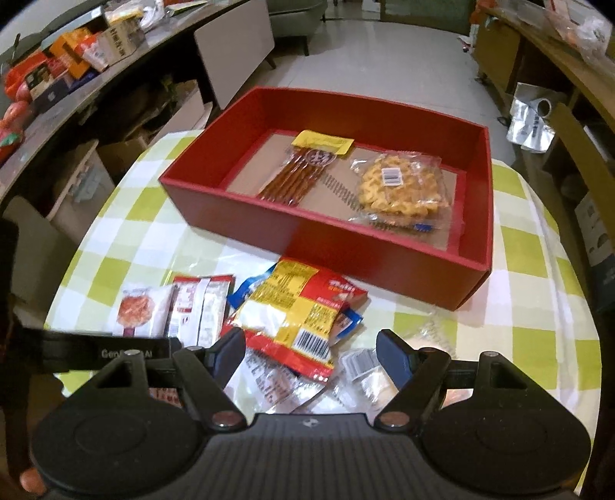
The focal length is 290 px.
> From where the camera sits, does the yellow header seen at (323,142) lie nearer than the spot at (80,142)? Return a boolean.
True
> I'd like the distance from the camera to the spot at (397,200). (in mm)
Roughly 242 millimetres
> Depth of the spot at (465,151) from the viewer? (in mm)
Roughly 270 millimetres
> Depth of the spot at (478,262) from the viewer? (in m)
Roughly 0.162 metres
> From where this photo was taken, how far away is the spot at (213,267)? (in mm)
Roughly 264 millimetres
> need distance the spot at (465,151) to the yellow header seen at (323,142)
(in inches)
Roughly 6.7 inches
